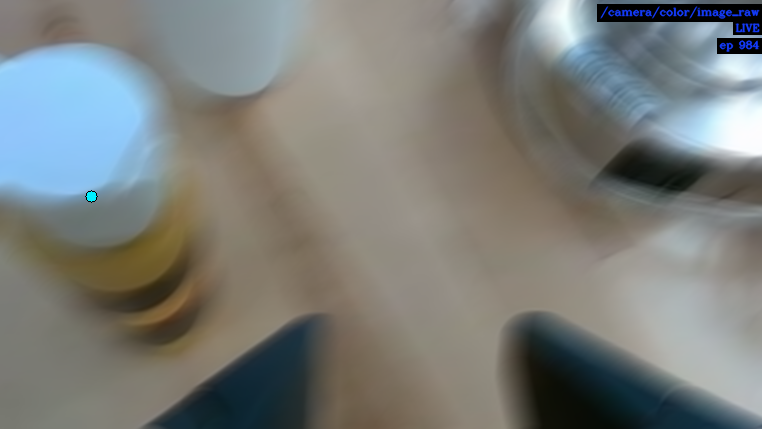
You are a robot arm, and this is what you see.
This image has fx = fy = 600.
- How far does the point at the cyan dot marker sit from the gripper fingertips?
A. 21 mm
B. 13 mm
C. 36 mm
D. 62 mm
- D. 62 mm
